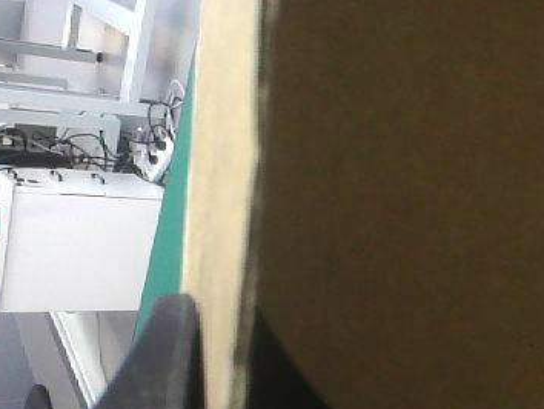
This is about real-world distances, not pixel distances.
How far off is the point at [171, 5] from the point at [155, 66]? approx. 24 centimetres
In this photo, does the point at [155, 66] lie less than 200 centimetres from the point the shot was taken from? no
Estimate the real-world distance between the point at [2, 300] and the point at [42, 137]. approx. 92 centimetres
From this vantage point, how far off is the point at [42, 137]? approx. 298 centimetres
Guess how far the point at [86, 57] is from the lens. approx. 327 centimetres
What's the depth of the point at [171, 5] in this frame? approx. 264 centimetres
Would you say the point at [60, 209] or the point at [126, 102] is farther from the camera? the point at [126, 102]
